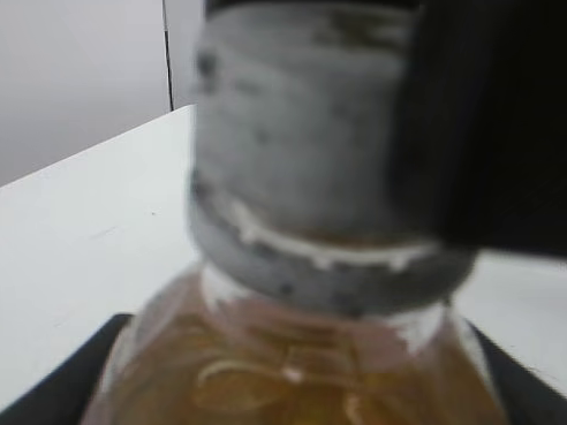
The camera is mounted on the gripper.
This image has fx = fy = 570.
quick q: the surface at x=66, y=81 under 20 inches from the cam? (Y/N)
N
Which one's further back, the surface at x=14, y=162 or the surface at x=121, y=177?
The surface at x=14, y=162.
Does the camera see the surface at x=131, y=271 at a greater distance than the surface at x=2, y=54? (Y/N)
N
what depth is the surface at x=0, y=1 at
Roughly 21.7 inches from the viewpoint.
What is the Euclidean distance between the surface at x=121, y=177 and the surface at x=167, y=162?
Straight line: 2.0 inches.
